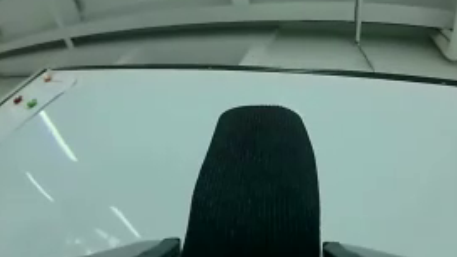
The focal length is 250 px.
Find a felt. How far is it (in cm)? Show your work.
Pixel: (254, 194)
Opposite edges: (190, 206), (320, 206)
Size in pixels = 320 − 190 = 130 px
Actual size ≈ 5.5 cm
Depth = focal length × actual size / size in pixels = 250 × 5.5 / 130 = 10.6 cm
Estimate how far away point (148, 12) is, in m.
1.62
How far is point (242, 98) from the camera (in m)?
0.43
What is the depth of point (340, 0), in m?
1.41
